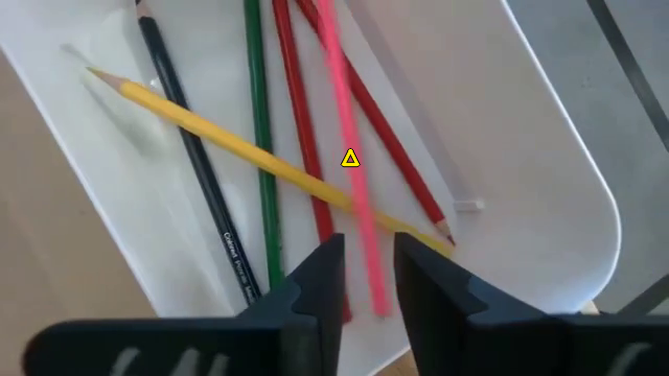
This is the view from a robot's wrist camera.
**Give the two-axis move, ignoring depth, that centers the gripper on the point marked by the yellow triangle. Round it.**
left: 0.01 m; up: 0.01 m

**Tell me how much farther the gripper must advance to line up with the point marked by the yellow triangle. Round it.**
approx. 0.07 m

